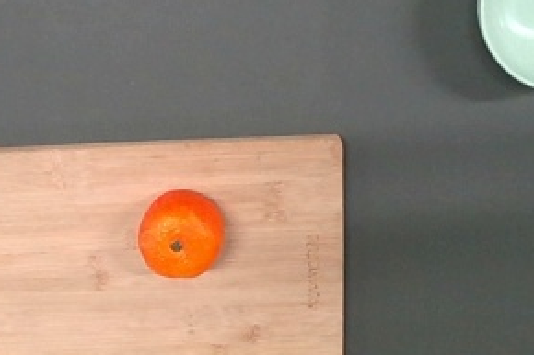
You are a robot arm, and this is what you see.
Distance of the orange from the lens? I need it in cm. 55.4
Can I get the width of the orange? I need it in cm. 6.7
